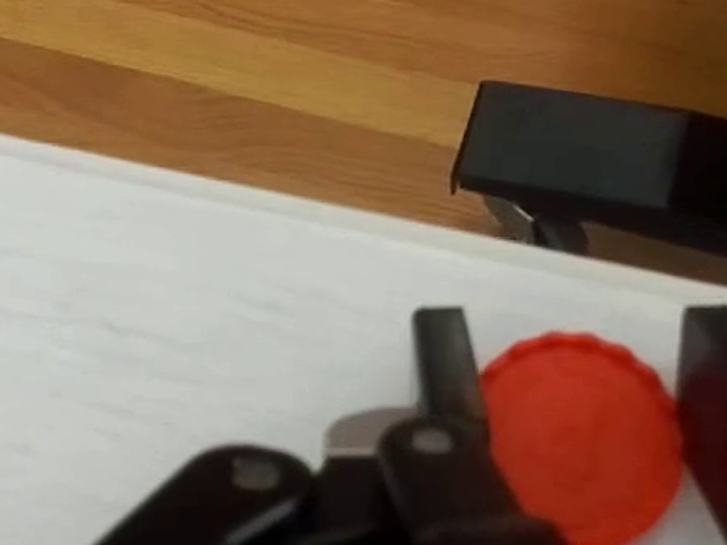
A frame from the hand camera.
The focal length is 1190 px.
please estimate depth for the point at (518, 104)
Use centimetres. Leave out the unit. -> 74.0
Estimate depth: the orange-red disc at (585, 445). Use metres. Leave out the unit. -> 0.165
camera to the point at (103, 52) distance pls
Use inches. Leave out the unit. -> 37.3
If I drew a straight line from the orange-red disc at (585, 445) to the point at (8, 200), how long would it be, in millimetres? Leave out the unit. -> 98
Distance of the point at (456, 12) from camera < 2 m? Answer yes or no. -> Yes.
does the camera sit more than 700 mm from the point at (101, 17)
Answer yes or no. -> Yes.
